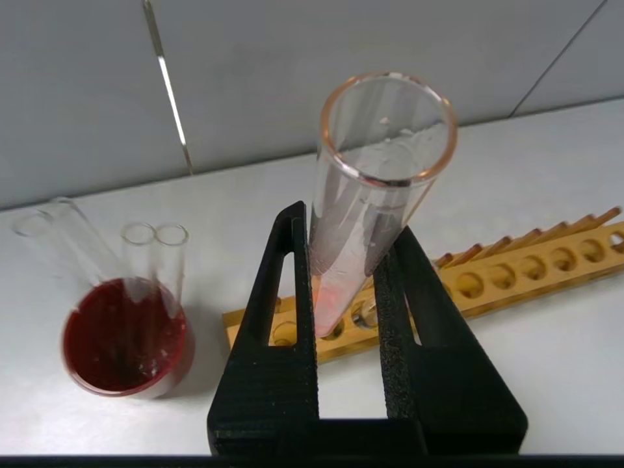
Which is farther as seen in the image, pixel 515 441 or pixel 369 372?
pixel 369 372

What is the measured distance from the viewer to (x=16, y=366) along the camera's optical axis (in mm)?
352

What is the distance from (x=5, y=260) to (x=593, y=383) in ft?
1.860

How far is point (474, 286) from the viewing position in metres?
0.334

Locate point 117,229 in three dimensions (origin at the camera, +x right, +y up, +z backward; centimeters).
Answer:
(-19.3, 0.4, -41.1)

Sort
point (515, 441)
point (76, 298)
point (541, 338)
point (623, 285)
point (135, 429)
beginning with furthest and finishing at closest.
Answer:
point (623, 285), point (541, 338), point (76, 298), point (135, 429), point (515, 441)

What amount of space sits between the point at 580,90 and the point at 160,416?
1.927 feet

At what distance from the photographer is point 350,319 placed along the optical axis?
1.012 feet

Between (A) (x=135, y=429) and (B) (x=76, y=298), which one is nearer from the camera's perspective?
(A) (x=135, y=429)

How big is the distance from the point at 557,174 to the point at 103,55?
0.485 metres

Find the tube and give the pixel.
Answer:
(372, 189)

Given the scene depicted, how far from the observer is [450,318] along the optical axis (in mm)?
87

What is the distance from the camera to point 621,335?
1.378 ft

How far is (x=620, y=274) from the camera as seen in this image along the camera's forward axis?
1.473 feet

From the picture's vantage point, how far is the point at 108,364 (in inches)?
12.56

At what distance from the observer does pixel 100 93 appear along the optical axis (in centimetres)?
32.2

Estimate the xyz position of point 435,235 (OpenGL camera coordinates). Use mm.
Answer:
(130, -2, -443)

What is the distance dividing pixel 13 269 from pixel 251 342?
1.328 feet
